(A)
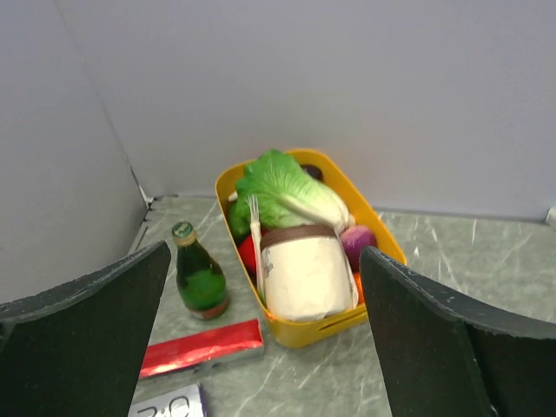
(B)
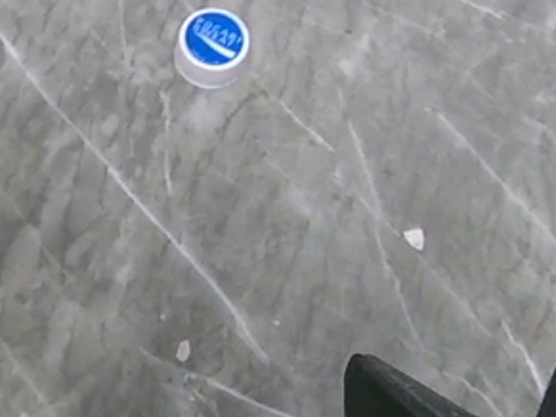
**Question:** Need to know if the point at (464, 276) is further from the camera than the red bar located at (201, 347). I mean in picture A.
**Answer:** Yes.

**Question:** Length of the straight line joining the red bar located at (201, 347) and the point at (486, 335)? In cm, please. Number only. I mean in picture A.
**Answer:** 43.8

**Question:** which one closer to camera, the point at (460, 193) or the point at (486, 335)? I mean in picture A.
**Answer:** point at (486, 335)

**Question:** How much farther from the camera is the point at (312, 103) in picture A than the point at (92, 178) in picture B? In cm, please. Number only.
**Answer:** 24.0

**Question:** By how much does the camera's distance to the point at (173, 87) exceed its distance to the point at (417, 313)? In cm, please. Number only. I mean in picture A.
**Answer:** 45.0

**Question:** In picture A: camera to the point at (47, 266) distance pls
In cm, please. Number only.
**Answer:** 45.8

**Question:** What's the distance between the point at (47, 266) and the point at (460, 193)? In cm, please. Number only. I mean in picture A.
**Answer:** 68.8

